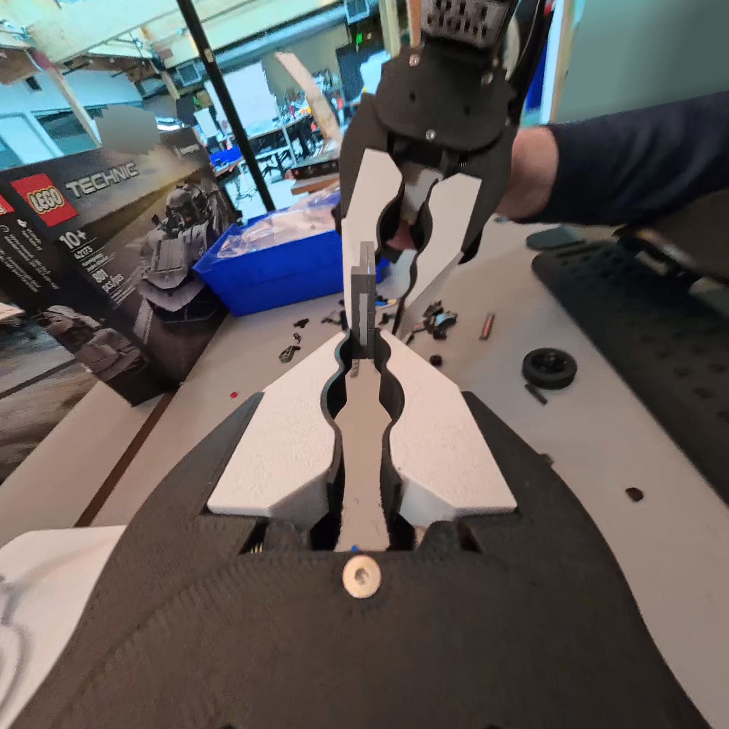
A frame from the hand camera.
Please tell me the depth of the lego box located at (x=98, y=244) as seen from the camera. Measure in millimetres.

338 mm

i need the depth for point (x=458, y=134)
Measure in millimetres.

164 mm

Could you estimate how far the black wheel located at (x=549, y=368) is from the camera? Measure in millimetres.

278 mm

Answer this for the image: the blue bin located at (x=276, y=264) closer to the camera than the slim grey lego assembly located at (x=363, y=300)?

No

Which is farther out, the black perforated mat located at (x=650, y=315) or point (x=665, y=515)?

The black perforated mat located at (x=650, y=315)

